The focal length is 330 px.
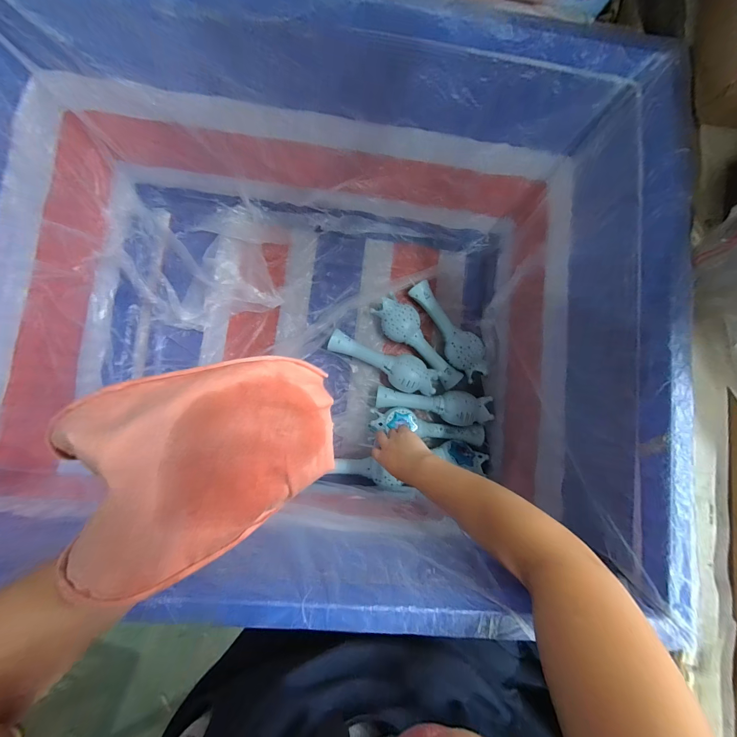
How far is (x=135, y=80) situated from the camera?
0.440m

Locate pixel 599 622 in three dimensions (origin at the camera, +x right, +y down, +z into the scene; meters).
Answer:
(0.162, 0.178, 0.230)

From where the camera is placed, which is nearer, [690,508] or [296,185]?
[690,508]

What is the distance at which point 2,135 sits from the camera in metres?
0.412

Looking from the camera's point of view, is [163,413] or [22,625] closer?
[163,413]

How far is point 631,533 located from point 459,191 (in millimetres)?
556

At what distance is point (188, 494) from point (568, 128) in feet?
2.010

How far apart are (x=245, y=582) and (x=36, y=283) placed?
1.662 feet

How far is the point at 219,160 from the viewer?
577mm

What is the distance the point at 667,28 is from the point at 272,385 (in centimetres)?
65.2

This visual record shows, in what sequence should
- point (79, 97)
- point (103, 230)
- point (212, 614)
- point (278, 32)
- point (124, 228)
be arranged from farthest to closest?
point (124, 228) → point (103, 230) → point (79, 97) → point (278, 32) → point (212, 614)

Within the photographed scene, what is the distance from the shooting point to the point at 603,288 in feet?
1.362

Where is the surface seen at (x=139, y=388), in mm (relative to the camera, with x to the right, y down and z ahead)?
(-140, 12, 200)

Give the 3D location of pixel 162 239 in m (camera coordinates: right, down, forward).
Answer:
(-0.432, -0.269, 0.687)

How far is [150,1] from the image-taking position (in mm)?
348

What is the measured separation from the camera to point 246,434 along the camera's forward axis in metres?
0.232

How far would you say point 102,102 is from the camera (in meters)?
0.472

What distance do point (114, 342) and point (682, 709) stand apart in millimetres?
848

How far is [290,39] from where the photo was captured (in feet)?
1.216

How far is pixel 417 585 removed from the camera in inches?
12.20

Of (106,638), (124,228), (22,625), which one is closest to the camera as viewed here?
(22,625)

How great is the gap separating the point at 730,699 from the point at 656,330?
36.8 cm

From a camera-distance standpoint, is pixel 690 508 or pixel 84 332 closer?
pixel 690 508
